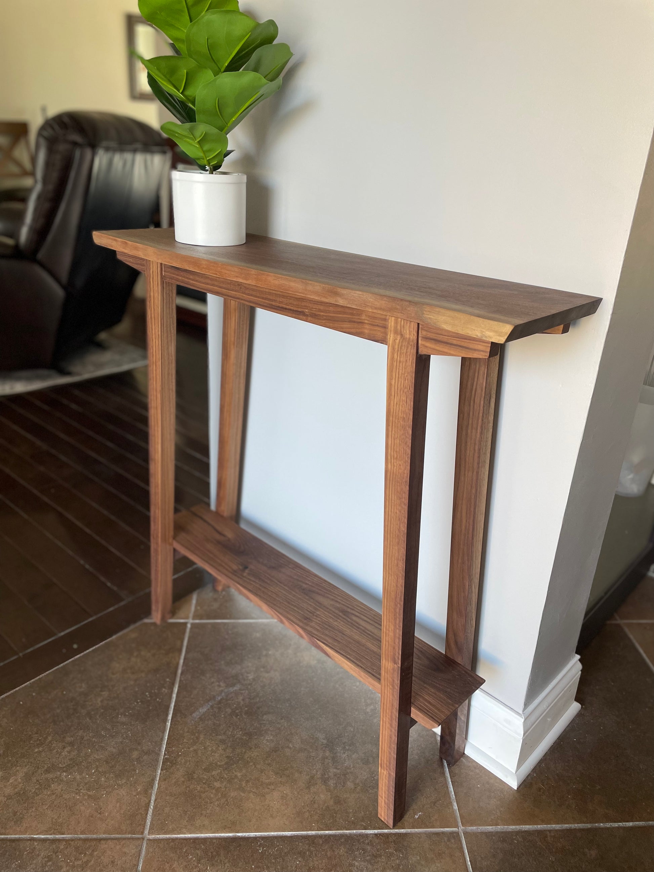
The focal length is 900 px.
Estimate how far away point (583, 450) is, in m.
1.307
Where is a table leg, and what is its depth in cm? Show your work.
Pixel: (399, 555)
Edges: (392, 824), (406, 322)
Size in pixels = √((406 − 392)² + (824 − 322)²) = 502 px
Real size ≈ 70.6 cm
Distance from the camera = focal length × real size ÷ size in pixels = 900 × 70.6 ÷ 502 = 126.6 cm
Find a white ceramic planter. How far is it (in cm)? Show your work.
Pixel: (208, 207)
Edges: (178, 169), (236, 244)
Size in pixels = √((236 − 178)² + (244 − 169)²) = 95 px
Real size ≈ 15.1 cm
Distance from the camera = focal length × real size ÷ size in pixels = 900 × 15.1 ÷ 95 = 143.1 cm
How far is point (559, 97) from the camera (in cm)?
118.9
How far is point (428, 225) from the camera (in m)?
1.366
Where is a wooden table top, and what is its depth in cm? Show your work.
Pixel: (369, 284)
Edges: (93, 235), (592, 312)
Size in pixels = √((592 − 93)² + (312 − 235)²) = 505 px
Real size ≈ 68.4 cm
Distance from the camera = focal length × real size ÷ size in pixels = 900 × 68.4 ÷ 505 = 121.9 cm
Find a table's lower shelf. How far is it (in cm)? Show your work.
Pixel: (318, 610)
Edges: (177, 519), (459, 705)
Size in pixels = √((459 − 177)² + (705 − 519)²) = 338 px
Real size ≈ 58.5 cm
Distance from the camera = focal length × real size ÷ size in pixels = 900 × 58.5 ÷ 338 = 155.8 cm
